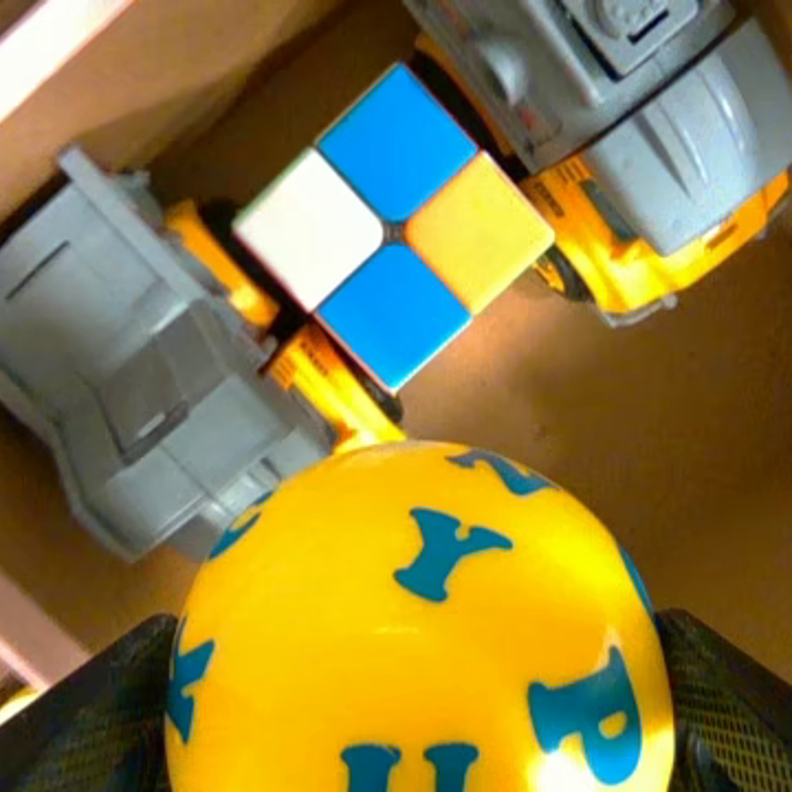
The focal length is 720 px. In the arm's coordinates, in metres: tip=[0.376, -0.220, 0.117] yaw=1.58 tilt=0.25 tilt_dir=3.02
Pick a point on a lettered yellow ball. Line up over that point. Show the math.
Lettered yellow ball: at (419, 652)
Where the gripper would land: (416, 650)
Gap right in the picture ≈ -0.001 m
Gap up in the picture ≈ 0.012 m
Picture right, in the arm's axes = (cos(yaw), sin(yaw)) = (cos(1.58), sin(1.58)) = (-0.009, 1.000)
Picture up, in the arm's axes = (-sin(yaw), cos(yaw)) = (-1.000, -0.009)
Move = gap right · picture right + gap up · picture up = -0.001 · (-0.009, 1.000) + 0.012 · (-1.000, -0.009) = (-0.012, -0.001) m
Goal = tip + move = (0.376, -0.220) + (-0.012, -0.001) = (0.364, -0.221) m
Length of the move = √((-0.012)² + (-0.001)²) = 0.012 m
Lined up already (within 0.02 m)? 0.012 < 0.02, so yes
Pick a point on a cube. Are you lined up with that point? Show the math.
Cube: at (390, 315)
Where the gripper would land: (416, 650)
Gap right in the picture ≈ -0.005 m
Gap up in the picture ≈ 0.038 m
Picture right, in the arm's axes = (cos(yaw), sin(yaw)) = (cos(1.58), sin(1.58)) = (-0.009, 1.000)
Picture up, in the arm's axes = (-sin(yaw), cos(yaw)) = (-1.000, -0.009)
Move = gap right · picture right + gap up · picture up = -0.005 · (-0.009, 1.000) + 0.038 · (-1.000, -0.009) = (-0.038, -0.005) m
Goal = tip + move = (0.376, -0.220) + (-0.038, -0.005) = (0.338, -0.225) m
Length of the move = √((-0.038)² + (-0.005)²) = 0.038 m
Lined up (within 0.02 m)? 0.038 ≥ 0.02, so no
